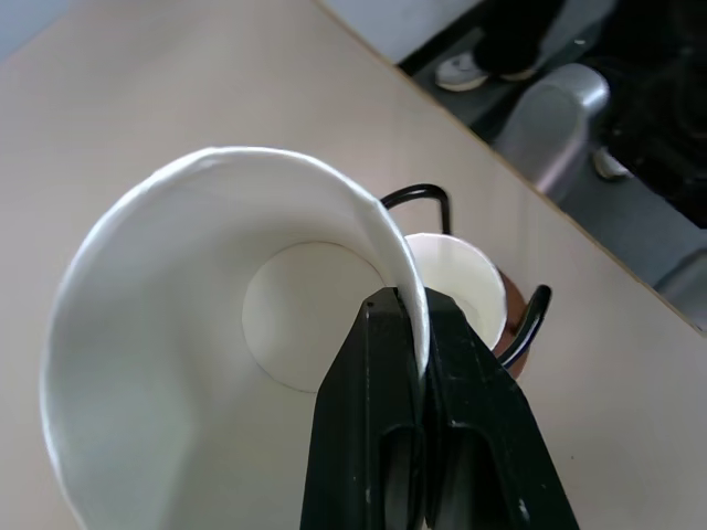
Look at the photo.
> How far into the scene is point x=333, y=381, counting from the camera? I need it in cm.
6.6 centimeters.
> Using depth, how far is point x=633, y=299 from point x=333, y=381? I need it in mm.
277 millimeters.
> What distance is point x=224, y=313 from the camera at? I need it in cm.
13.3 centimeters.
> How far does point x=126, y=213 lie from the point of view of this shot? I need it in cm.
6.8 centimeters.
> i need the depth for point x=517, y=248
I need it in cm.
29.9 centimeters.
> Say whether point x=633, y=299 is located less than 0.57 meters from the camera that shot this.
Yes.
